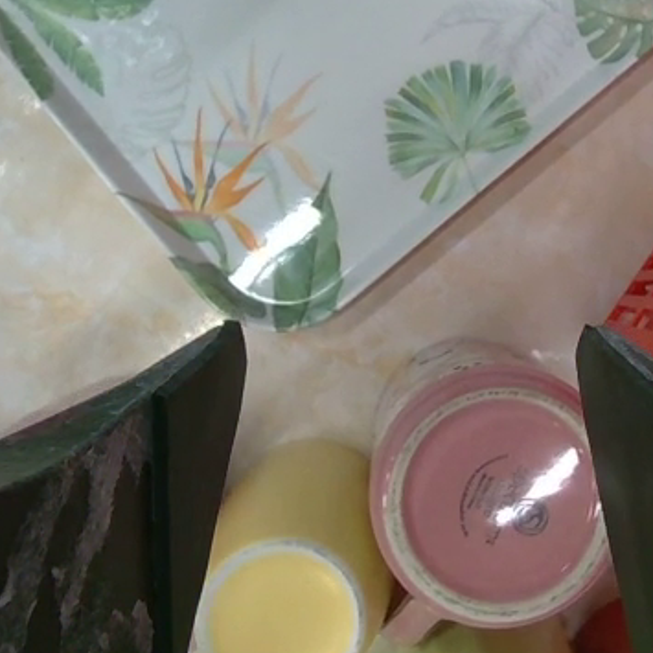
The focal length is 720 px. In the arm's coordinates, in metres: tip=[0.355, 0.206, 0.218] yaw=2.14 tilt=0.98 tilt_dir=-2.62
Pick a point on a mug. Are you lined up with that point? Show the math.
Mug: at (297, 587)
Going straight down, the gripper lands at: (385, 331)
Error right in the image ≈ -0.031 m
Error up in the image ≈ -0.084 m
Image right, in the arm's axes = (cos(yaw), sin(yaw)) = (cos(2.14), sin(2.14)) = (-0.539, 0.842)
Image up, in the arm's axes = (-sin(yaw), cos(yaw)) = (-0.842, -0.539)
Move = error right × image right + error up × image up = -0.031 × (-0.539, 0.842) + (-0.084) × (-0.842, -0.539) = (0.087, 0.019) m
Goal = tip + move = (0.355, 0.206) + (0.087, 0.019) = (0.442, 0.225) m
Distance to move = √(0.087² + 0.019²) = 0.089 m
Lined up (within 0.02 m)? 0.089 ≥ 0.02, so no
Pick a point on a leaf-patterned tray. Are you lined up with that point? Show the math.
Leaf-patterned tray: at (343, 8)
Going straight down, the gripper lands at: (385, 331)
Error right in the image ≈ -0.023 m
Error up in the image ≈ 0.156 m
Image right, in the arm's axes = (cos(yaw), sin(yaw)) = (cos(2.14), sin(2.14)) = (-0.539, 0.842)
Image up, in the arm's axes = (-sin(yaw), cos(yaw)) = (-0.842, -0.539)
Move = error right × image right + error up × image up = -0.023 × (-0.539, 0.842) + 0.156 × (-0.842, -0.539) = (-0.119, -0.103) m
Goal = tip + move = (0.355, 0.206) + (-0.119, -0.103) = (0.236, 0.103) m
Distance to move = √((-0.119)² + (-0.103)²) = 0.157 m
Lined up (within 0.02 m)? 0.157 ≥ 0.02, so no
